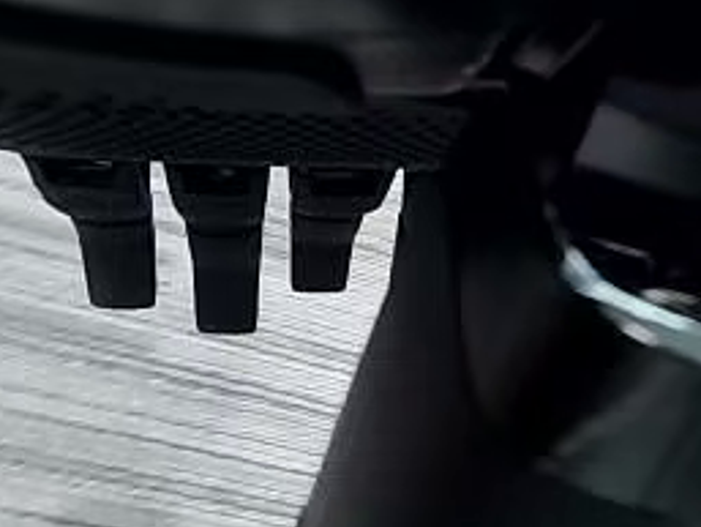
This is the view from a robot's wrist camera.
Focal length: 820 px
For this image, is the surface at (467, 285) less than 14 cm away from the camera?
Yes
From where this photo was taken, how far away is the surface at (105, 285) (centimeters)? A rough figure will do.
The camera is 15 cm from the surface at (105, 285).
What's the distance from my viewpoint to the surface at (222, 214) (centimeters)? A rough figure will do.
Estimated at 13 cm.
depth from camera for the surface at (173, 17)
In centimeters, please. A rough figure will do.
Roughly 6 cm from the viewpoint.
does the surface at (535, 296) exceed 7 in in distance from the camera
No
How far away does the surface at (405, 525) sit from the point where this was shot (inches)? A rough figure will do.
It's roughly 3 in from the lens.
